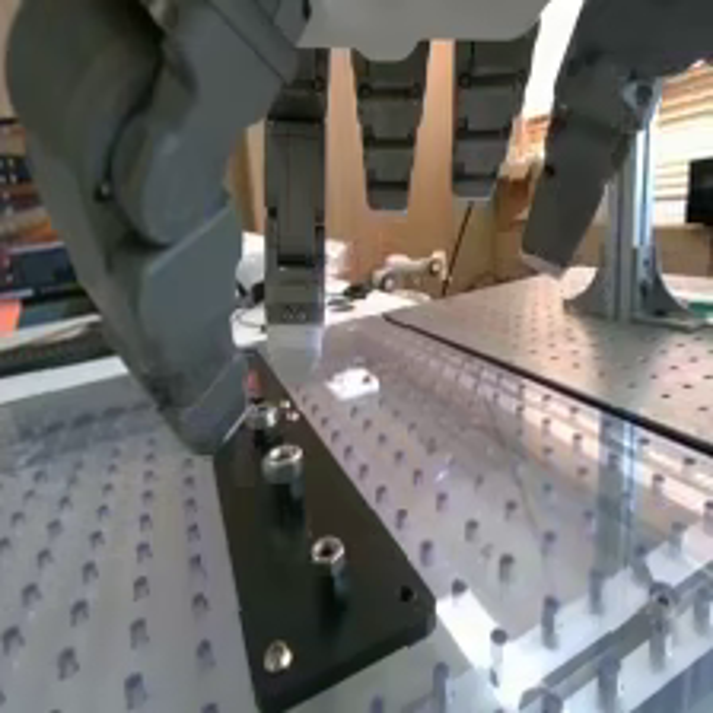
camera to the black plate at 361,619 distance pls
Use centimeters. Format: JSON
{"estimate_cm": 16.0}

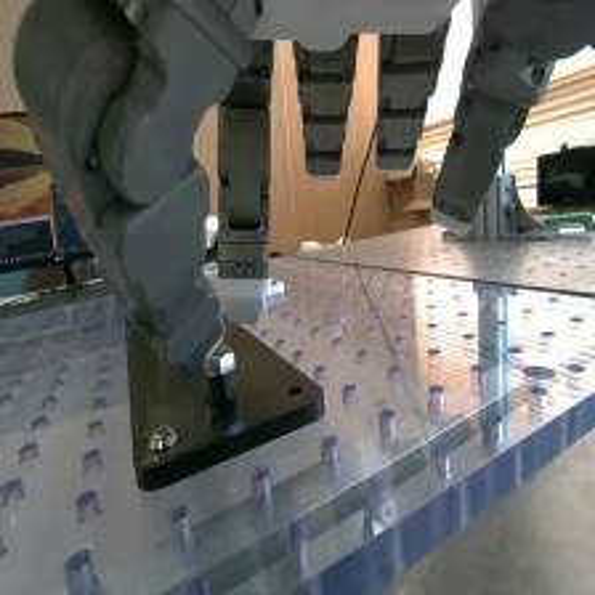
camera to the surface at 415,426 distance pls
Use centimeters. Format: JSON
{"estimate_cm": 12.4}

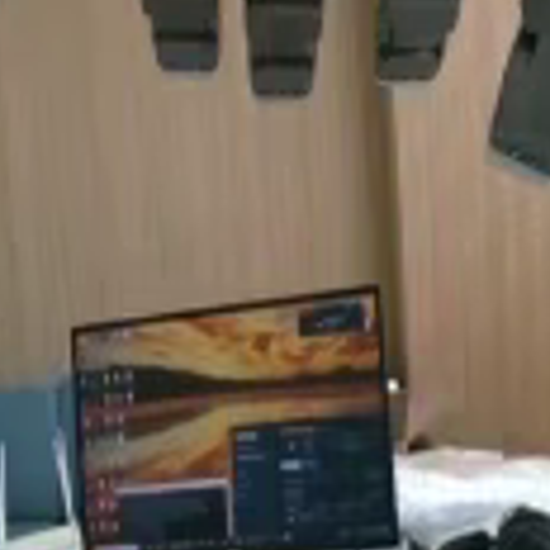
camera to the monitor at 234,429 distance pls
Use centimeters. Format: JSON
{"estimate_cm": 109.0}

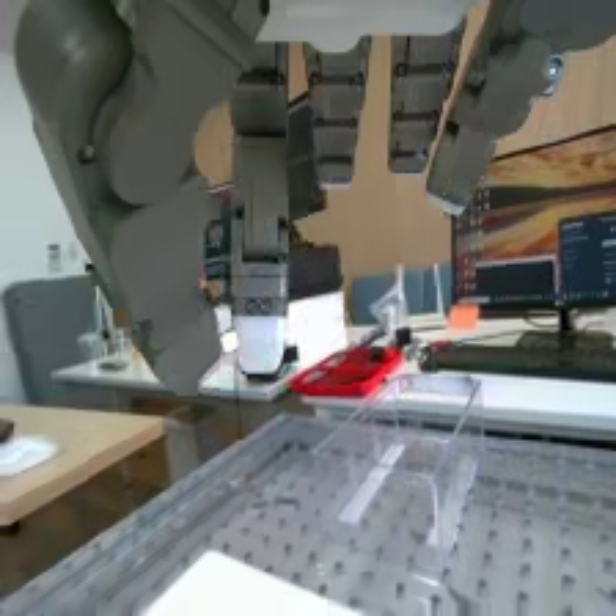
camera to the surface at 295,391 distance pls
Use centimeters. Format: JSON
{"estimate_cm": 95.1}

